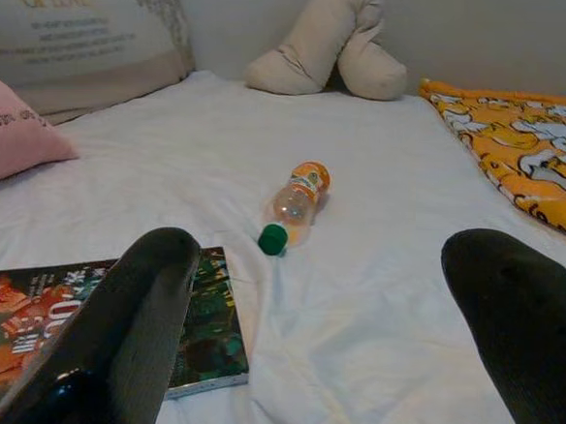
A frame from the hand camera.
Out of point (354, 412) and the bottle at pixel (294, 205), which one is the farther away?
the bottle at pixel (294, 205)
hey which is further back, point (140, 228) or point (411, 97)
point (411, 97)
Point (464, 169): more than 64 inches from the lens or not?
no
